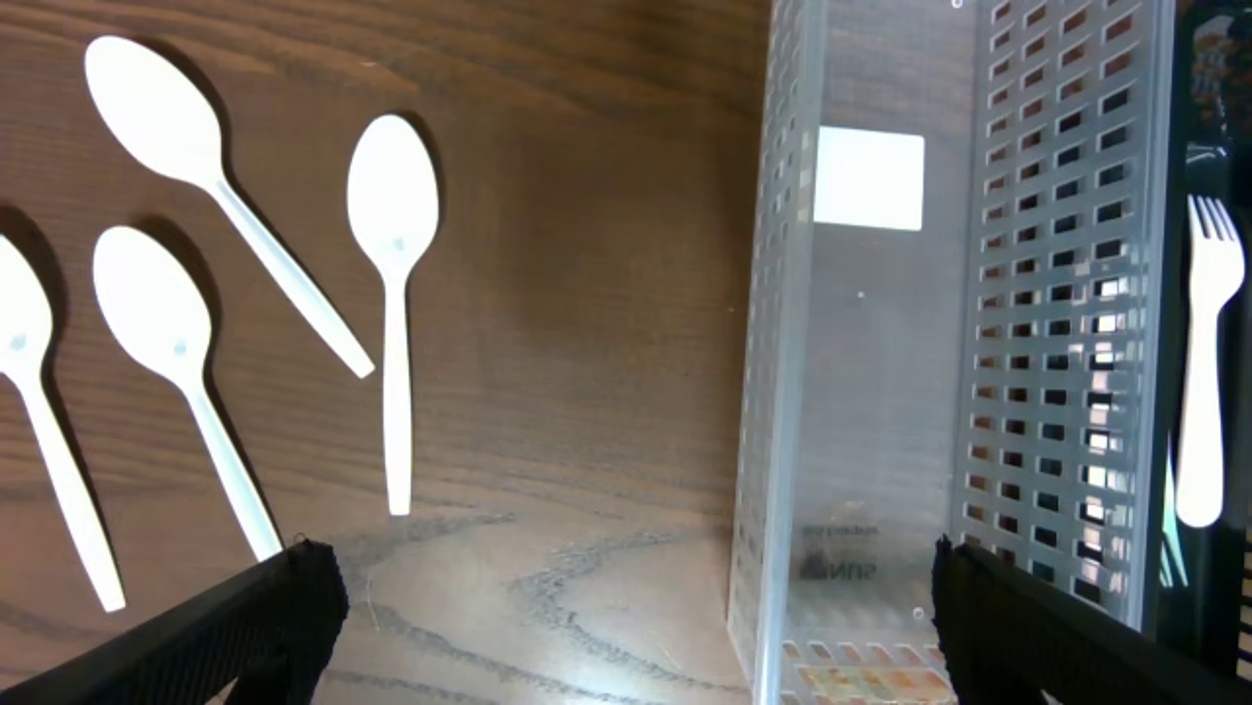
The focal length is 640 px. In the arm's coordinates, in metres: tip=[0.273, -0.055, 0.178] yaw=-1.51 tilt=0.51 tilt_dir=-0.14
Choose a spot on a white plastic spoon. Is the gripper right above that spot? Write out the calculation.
White plastic spoon: at (24, 300)
Where the gripper would land: (579, 446)
Error right in the picture ≈ -0.229 m
Error up in the picture ≈ 0.060 m
Picture right, in the arm's axes = (cos(yaw), sin(yaw)) = (cos(-1.51), sin(-1.51)) = (0.061, -0.998)
Picture up, in the arm's axes = (-sin(yaw), cos(yaw)) = (0.998, 0.061)
Move = error right × picture right + error up × picture up = -0.229 × (0.061, -0.998) + 0.060 × (0.998, 0.061) = (0.046, 0.232) m
Goal = tip + move = (0.273, -0.055) + (0.046, 0.232) = (0.319, 0.177) m
Length of the move = √(0.046² + 0.232²) = 0.237 m
Lined up (within 0.02 m)? 0.237 ≥ 0.02, so no
